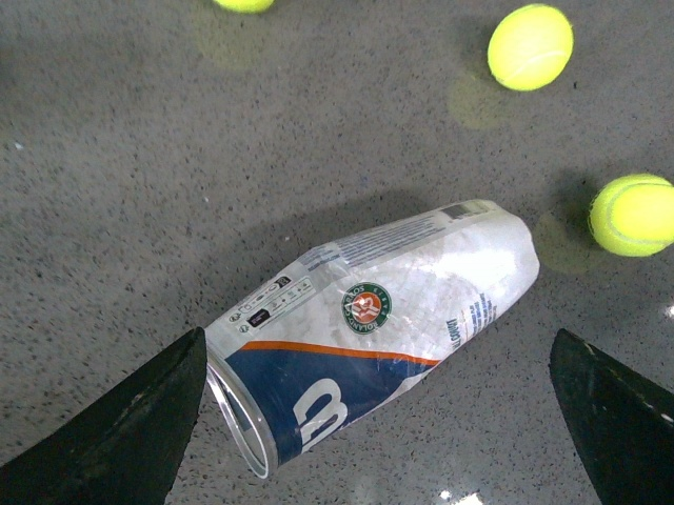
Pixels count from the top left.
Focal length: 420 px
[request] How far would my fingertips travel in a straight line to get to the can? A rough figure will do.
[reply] 10 cm
